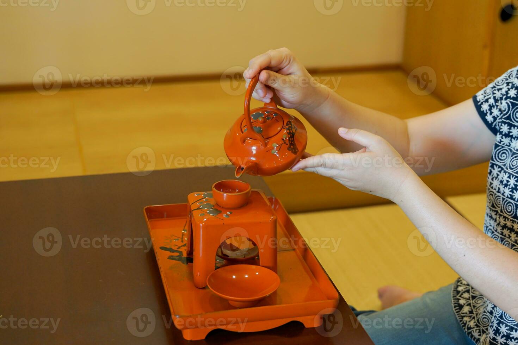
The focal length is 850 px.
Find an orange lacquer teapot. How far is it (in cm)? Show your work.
Position in the image: (264, 138)
Opposite edges: (229, 159), (297, 119)
Size in the image = sqrt((297 - 229)^2 + (159 - 119)^2) = 79 px
True size ≈ 12.4 cm
Depth = focal length * true size / size in the image = 850 * 12.4 / 79 = 133.4 cm
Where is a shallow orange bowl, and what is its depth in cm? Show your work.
Position in the image: (243, 284)
Opposite edges: (207, 284), (279, 284)
Size in the image = 279 - 207 = 72 px
True size ≈ 10.6 cm
Depth = focal length * true size / size in the image = 850 * 10.6 / 72 = 125.1 cm
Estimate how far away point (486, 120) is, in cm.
149.1
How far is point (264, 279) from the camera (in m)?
1.248
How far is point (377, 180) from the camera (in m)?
1.305
